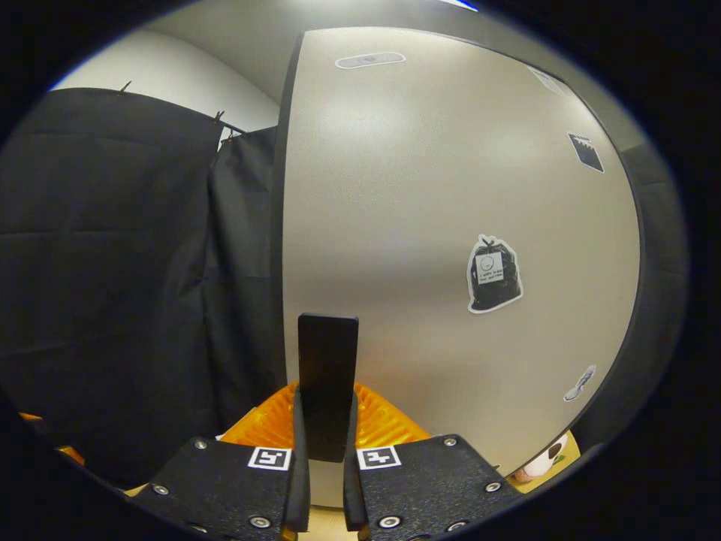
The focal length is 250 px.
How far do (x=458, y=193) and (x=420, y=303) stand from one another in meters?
0.080

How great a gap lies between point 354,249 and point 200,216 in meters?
0.548

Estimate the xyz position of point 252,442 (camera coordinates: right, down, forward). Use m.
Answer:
(-0.037, 0.074, 0.060)

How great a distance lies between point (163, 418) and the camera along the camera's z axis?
240 mm

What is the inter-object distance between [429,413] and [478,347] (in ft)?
0.205

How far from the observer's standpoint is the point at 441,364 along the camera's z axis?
0.445 ft

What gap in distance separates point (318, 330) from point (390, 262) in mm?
60

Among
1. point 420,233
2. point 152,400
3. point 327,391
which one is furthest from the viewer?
point 152,400

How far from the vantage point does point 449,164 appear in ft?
0.441

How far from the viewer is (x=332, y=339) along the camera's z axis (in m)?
0.106

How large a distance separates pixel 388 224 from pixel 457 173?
62 mm

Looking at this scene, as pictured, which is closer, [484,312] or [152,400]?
[484,312]

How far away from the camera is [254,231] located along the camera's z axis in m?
0.537

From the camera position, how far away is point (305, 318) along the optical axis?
0.346 ft

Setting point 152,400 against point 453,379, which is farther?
point 152,400

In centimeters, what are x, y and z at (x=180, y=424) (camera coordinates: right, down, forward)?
(-33.3, 34.4, 27.0)

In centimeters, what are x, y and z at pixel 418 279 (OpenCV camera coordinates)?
(3.4, 0.6, 13.7)

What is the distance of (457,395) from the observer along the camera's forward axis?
0.442ft

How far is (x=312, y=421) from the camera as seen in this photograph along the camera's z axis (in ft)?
0.340

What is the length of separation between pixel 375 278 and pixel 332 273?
0.025m

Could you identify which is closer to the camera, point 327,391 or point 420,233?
point 327,391

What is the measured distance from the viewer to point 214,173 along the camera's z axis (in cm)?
50.1

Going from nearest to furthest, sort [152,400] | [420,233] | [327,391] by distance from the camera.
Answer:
[327,391] < [420,233] < [152,400]
